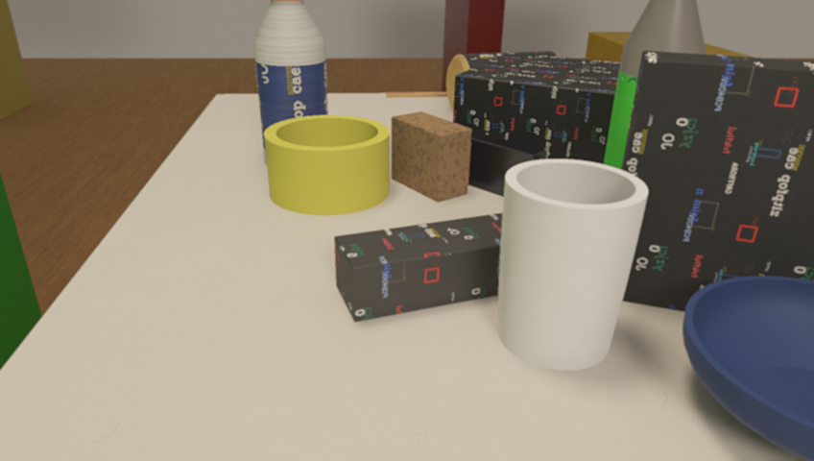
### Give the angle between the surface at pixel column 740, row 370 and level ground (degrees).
24

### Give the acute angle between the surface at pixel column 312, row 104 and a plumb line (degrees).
0

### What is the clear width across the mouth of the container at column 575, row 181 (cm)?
5.2

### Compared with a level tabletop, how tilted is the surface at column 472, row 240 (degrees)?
0

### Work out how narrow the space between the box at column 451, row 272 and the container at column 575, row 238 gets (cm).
1.3

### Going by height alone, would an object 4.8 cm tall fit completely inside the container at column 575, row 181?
Yes

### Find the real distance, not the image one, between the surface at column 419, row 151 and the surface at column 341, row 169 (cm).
6.9

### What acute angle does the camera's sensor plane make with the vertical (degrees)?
26

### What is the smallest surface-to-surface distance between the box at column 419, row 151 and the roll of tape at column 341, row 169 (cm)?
0.8

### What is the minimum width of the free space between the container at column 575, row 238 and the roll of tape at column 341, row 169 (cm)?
15.4

